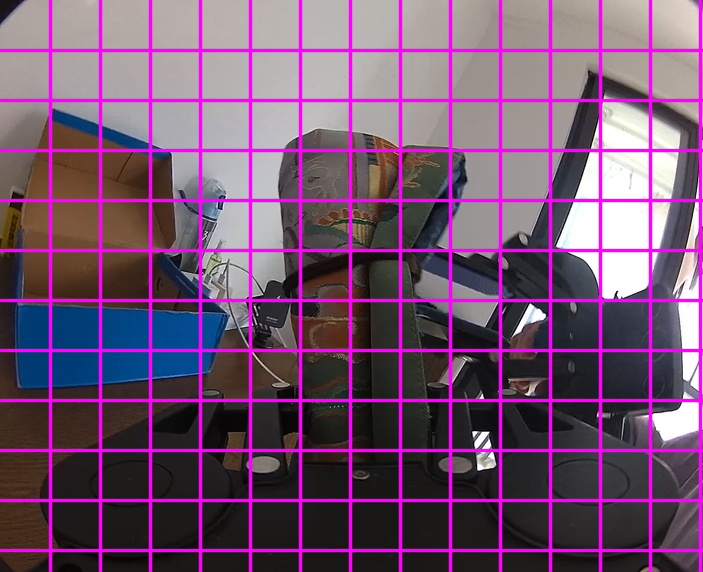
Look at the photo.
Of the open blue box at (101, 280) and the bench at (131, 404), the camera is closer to the bench.
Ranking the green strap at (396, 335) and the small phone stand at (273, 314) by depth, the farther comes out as the small phone stand.
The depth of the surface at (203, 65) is five hundred one millimetres.
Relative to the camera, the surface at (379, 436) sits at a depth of eighty-one millimetres.
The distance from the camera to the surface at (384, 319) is ninety-two millimetres.
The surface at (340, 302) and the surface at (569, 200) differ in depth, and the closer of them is the surface at (340, 302).
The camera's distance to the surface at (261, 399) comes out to ninety-two millimetres.
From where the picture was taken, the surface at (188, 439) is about sixty-four millimetres away.
